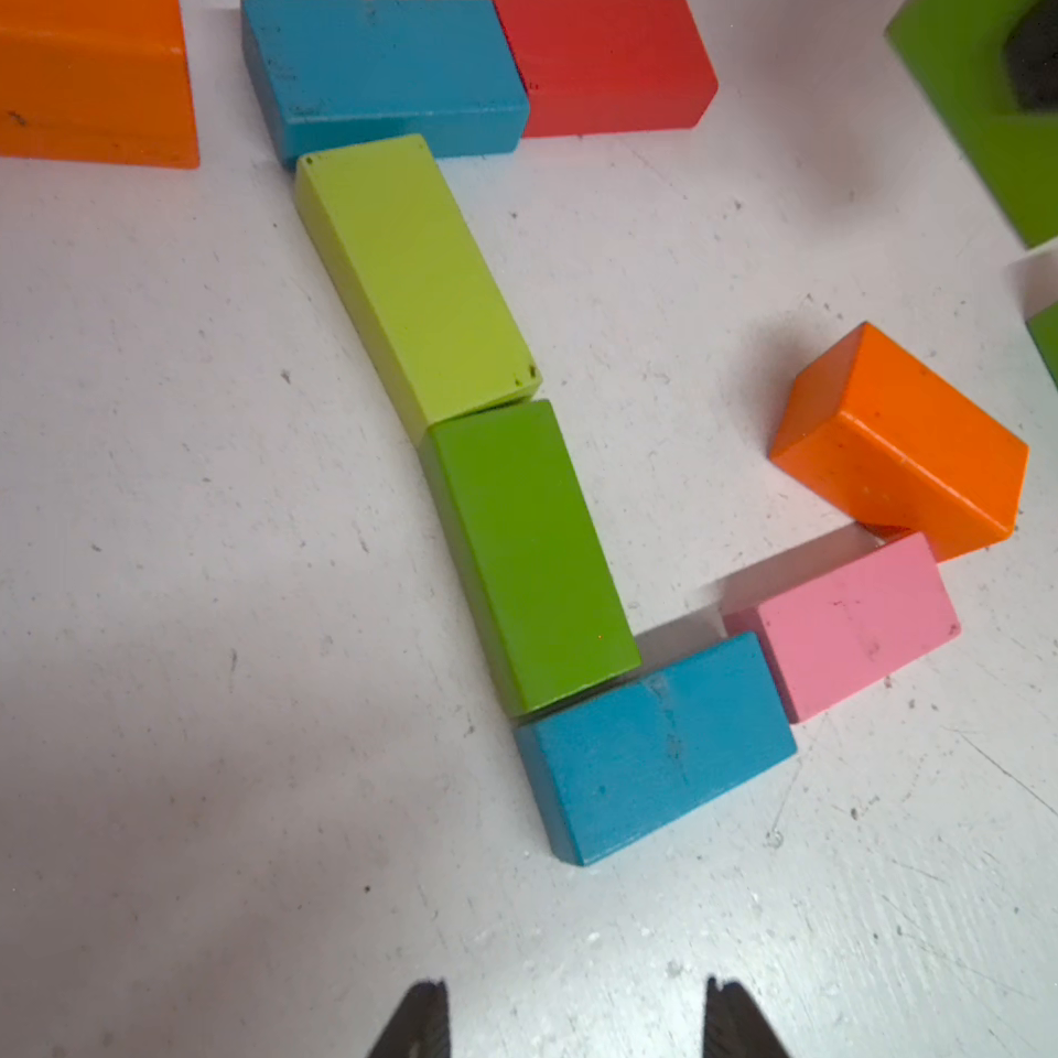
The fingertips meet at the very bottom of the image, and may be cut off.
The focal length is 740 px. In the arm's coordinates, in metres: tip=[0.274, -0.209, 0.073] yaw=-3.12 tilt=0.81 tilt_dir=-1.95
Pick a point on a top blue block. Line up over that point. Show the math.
Top blue block: at (364, 69)
Going straight down, the gripper lands at: (457, 950)
Gap right in the image ≈ -0.032 m
Gap up in the image ≈ 0.174 m
Image right, in the arm's axes = (cos(yaw), sin(yaw)) = (cos(-3.12), sin(-3.12)) = (-1.000, -0.022)
Image up, in the arm's axes = (-sin(yaw), cos(yaw)) = (0.022, -1.000)
Move = gap right · image right + gap up · image up = -0.032 · (-1.000, -0.022) + 0.174 · (0.022, -1.000) = (0.036, -0.173) m
New position = tip + move = (0.274, -0.209) + (0.036, -0.173) = (0.310, -0.382) m
Distance to move = √(0.036² + (-0.173)²) = 0.177 m
Lined up to begin with (within 0.02 m)? 0.177 ≥ 0.02, so no
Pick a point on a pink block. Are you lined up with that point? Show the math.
Pink block: at (871, 615)
Going straight down, the gripper lands at: (457, 950)
Gap right in the image ≈ 0.099 m
Gap up in the image ≈ 0.070 m
Image right, in the arm's axes = (cos(yaw), sin(yaw)) = (cos(-3.12), sin(-3.12)) = (-1.000, -0.022)
Image up, in the arm's axes = (-sin(yaw), cos(yaw)) = (0.022, -1.000)
Move = gap right · image right + gap up · image up = 0.099 · (-1.000, -0.022) + 0.070 · (0.022, -1.000) = (-0.097, -0.072) m
New position = tip + move = (0.274, -0.209) + (-0.097, -0.072) = (0.177, -0.281) m
Distance to move = √((-0.097)² + (-0.072)²) = 0.121 m
Lined up (within 0.02 m)? 0.121 ≥ 0.02, so no
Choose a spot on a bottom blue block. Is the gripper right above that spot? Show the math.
Bottom blue block: at (680, 735)
Going straight down, the gripper lands at: (457, 950)
Gap right in the image ≈ 0.044 m
Gap up in the image ≈ 0.040 m
Image right, in the arm's axes = (cos(yaw), sin(yaw)) = (cos(-3.12), sin(-3.12)) = (-1.000, -0.022)
Image up, in the arm's axes = (-sin(yaw), cos(yaw)) = (0.022, -1.000)
Move = gap right · image right + gap up · image up = 0.044 · (-1.000, -0.022) + 0.040 · (0.022, -1.000) = (-0.043, -0.041) m
New position = tip + move = (0.274, -0.209) + (-0.043, -0.041) = (0.231, -0.250) m
Distance to move = √((-0.043)² + (-0.041)²) = 0.059 m
Lined up (within 0.02 m)? 0.059 ≥ 0.02, so no
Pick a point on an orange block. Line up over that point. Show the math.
Orange block: at (886, 441)
Going straight down, the gripper lands at: (457, 950)
Gap right in the image ≈ 0.095 m
Gap up in the image ≈ 0.107 m
Image right, in the arm's axes = (cos(yaw), sin(yaw)) = (cos(-3.12), sin(-3.12)) = (-1.000, -0.022)
Image up, in the arm's axes = (-sin(yaw), cos(yaw)) = (0.022, -1.000)
Move = gap right · image right + gap up · image up = 0.095 · (-1.000, -0.022) + 0.107 · (0.022, -1.000) = (-0.093, -0.109) m
New position = tip + move = (0.274, -0.209) + (-0.093, -0.109) = (0.181, -0.318) m
Distance to move = √((-0.093)² + (-0.109)²) = 0.143 m
Lined up to begin with (within 0.02 m)? 0.143 ≥ 0.02, so no
